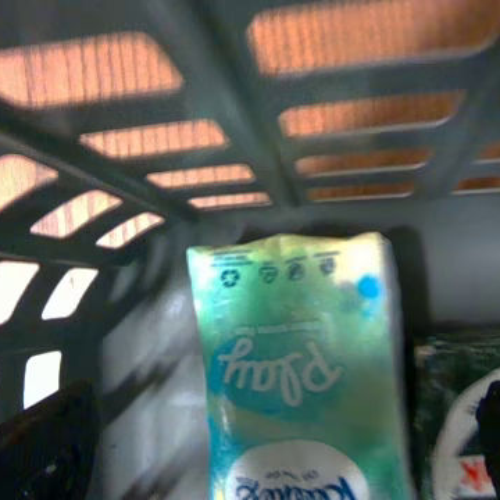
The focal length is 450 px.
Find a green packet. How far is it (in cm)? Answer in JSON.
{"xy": [295, 292], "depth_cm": 11.1}
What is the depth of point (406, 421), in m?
0.113
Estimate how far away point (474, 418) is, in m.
0.111
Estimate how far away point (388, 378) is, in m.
0.109
